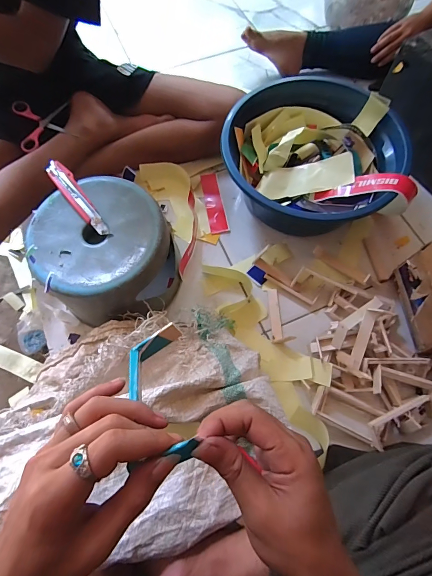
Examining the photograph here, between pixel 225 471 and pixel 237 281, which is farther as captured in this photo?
pixel 237 281

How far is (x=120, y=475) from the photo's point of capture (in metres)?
0.47

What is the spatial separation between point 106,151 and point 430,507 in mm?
841

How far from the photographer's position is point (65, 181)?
0.56 m

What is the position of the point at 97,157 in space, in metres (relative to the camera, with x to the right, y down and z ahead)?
(-0.261, -0.287, 0.713)

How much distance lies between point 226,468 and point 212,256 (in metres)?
0.51

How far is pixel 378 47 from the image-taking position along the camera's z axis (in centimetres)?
79.4

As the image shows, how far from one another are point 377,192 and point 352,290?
185 mm

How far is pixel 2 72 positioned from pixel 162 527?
2.835 ft

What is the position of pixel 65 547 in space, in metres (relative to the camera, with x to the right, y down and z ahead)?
(-0.088, 0.152, 0.190)

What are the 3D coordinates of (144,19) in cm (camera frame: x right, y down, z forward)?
(-22.0, -82.8, 99.7)

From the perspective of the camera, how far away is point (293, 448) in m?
0.22

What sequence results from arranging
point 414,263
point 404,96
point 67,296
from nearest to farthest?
point 67,296, point 414,263, point 404,96

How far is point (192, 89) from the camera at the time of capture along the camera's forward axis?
70.2 cm

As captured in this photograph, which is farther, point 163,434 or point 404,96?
point 404,96

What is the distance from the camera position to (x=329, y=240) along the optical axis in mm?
699

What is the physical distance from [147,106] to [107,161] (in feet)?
0.50

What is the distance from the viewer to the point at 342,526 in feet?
1.45

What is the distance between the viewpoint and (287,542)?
0.668ft

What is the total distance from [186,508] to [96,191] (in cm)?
51.7

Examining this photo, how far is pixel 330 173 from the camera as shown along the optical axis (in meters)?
0.65

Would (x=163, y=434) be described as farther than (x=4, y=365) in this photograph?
No

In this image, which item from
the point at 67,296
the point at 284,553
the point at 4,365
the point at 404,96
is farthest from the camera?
the point at 4,365
